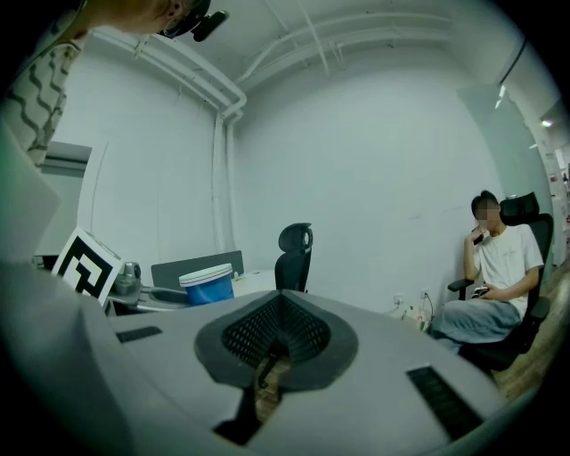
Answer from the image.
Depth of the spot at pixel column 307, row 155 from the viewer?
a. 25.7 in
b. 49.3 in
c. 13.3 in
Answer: b. 49.3 in
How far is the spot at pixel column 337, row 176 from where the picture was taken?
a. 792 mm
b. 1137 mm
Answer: b. 1137 mm
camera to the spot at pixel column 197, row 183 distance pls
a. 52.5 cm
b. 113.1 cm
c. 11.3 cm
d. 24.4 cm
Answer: b. 113.1 cm
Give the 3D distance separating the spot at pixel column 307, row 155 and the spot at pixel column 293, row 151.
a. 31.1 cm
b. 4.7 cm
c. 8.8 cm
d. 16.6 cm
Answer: d. 16.6 cm
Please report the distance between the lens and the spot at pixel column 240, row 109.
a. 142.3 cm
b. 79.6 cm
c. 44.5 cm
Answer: a. 142.3 cm
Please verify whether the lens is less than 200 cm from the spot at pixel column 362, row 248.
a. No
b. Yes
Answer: b. Yes
